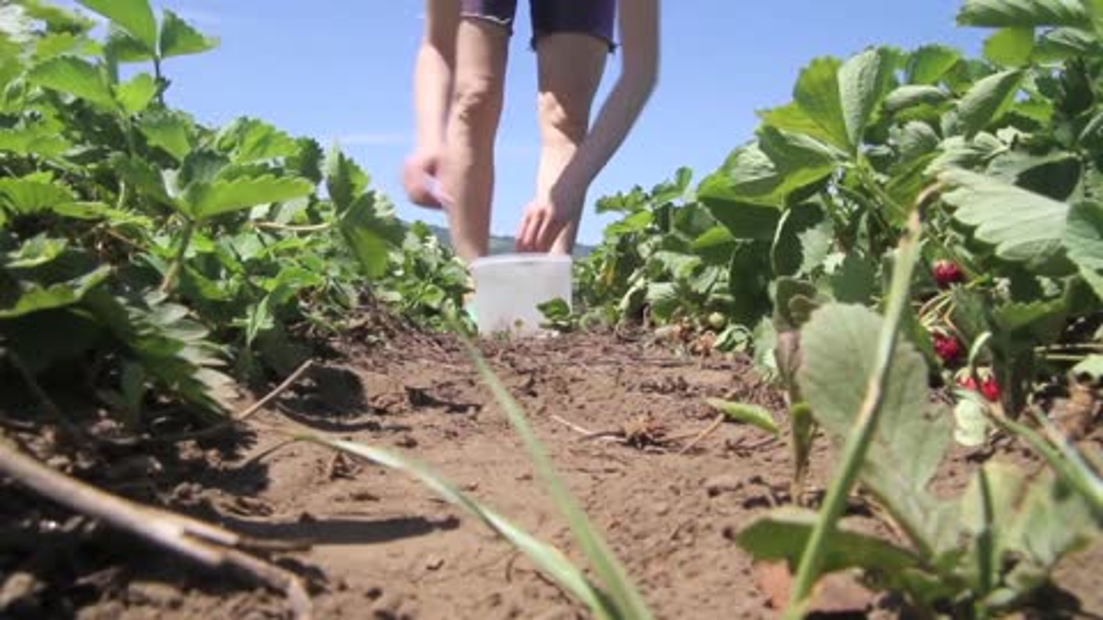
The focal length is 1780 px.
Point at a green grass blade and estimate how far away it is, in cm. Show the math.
Location: (745, 414)
Opposite edges: (706, 400), (780, 430)
Size in pixels = sqrt((780 - 706)**2 + (430 - 400)**2) = 80 px
Physical size ~ 4.5 cm
Depth = focal length * physical size / size in pixels = 1780 * 4.5 / 80 = 100.1 cm
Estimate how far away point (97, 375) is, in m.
1.072
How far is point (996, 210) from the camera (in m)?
1.031
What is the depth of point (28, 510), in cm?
95.1
